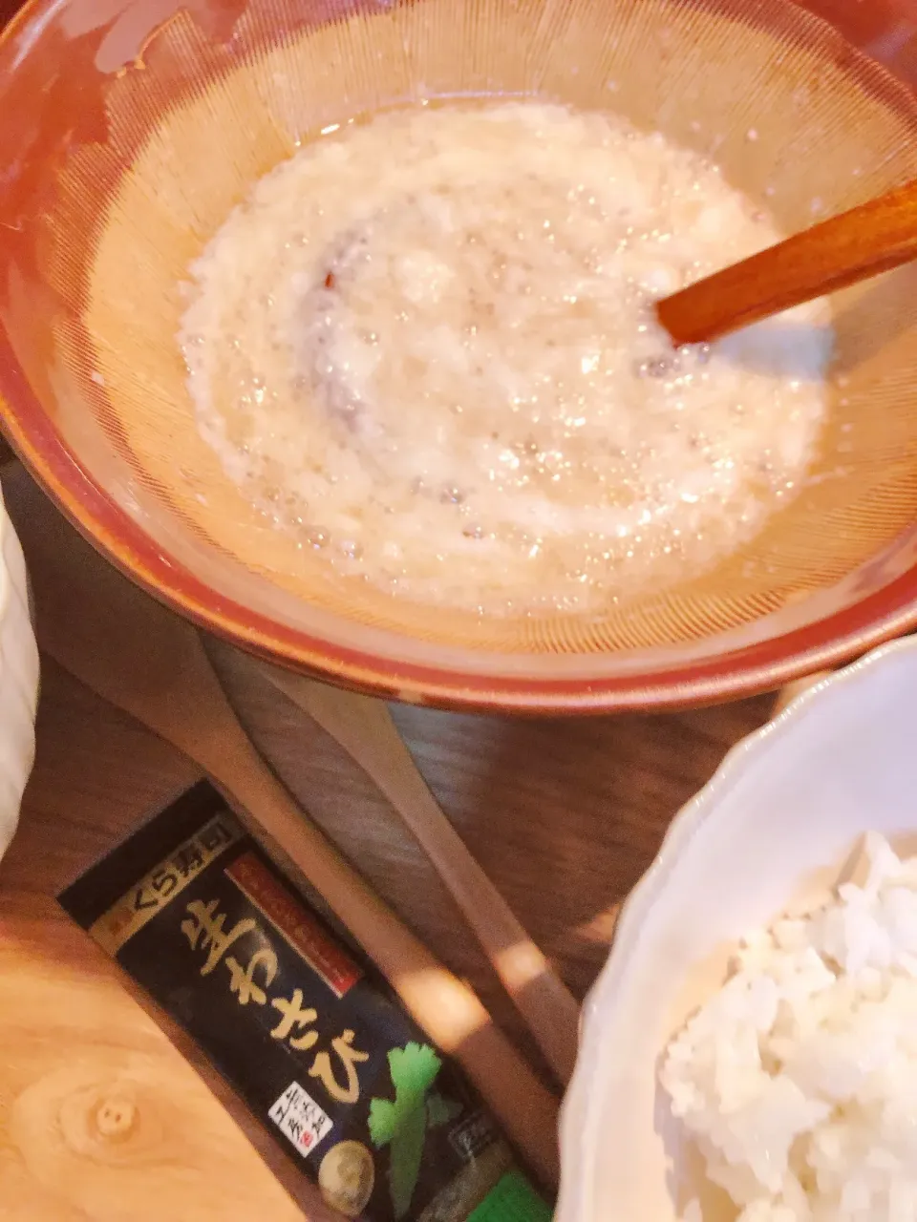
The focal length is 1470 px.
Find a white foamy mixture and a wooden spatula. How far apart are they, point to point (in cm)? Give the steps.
White foamy mixture: at (499, 361), depth ≈ 35.5 cm
Wooden spatula: at (446, 858), depth ≈ 31.1 cm
Difference in the image plane ≈ 11.4 cm
Depth difference = 35.5 - 31.1 = 4.4 cm
Distance = √(difference in the image plane² + depth difference²) = √(11.4² + 4.4²) = 12.2 cm
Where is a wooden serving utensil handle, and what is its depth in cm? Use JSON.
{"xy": [406, 967], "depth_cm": 30.2}
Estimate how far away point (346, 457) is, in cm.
33.9
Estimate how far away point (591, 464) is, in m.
0.34
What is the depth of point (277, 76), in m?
0.37
